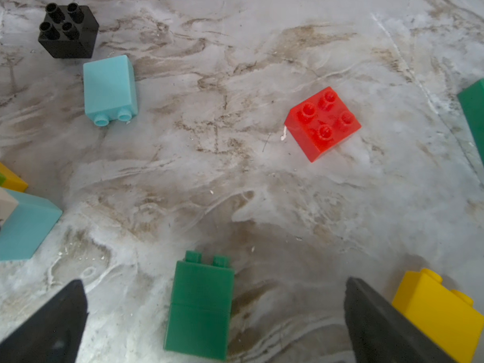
how wide would u say the small dark green brick is
In millimetres, please. Number only. -> 31
the depth at the table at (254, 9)? In millimetres, please. Number only. -> 219
